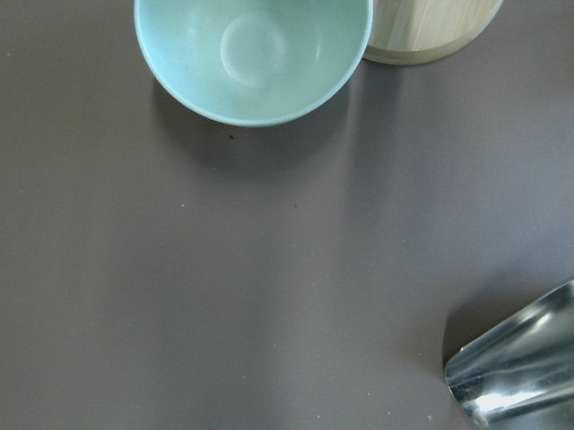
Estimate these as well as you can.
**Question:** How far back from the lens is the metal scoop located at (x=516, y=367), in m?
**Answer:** The depth is 0.268 meters.

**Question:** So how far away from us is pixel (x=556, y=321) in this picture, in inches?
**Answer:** Around 10.3 inches.

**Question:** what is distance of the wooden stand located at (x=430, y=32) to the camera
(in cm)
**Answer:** Depth: 28.2 centimeters.

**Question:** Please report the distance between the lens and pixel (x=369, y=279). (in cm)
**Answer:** Around 28.8 centimeters.

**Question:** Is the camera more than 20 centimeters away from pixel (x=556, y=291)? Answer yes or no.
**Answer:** Yes.

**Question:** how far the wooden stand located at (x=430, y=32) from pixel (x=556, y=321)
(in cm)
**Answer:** About 20.6 centimeters apart.

